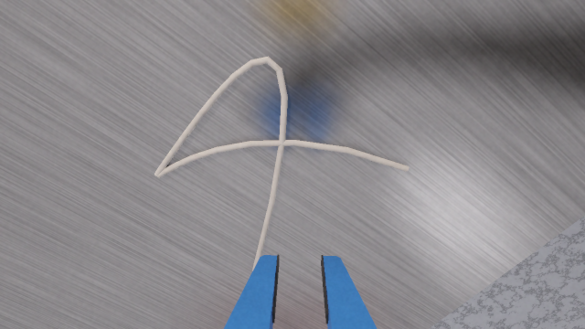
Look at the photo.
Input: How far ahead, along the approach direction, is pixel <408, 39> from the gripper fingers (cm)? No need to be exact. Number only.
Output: 6
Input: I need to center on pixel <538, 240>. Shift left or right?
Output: right
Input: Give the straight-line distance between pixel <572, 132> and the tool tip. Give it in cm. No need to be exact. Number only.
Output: 16
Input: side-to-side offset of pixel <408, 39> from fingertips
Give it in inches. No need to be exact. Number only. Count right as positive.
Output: 2
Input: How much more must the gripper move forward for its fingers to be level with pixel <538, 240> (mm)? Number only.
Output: 60
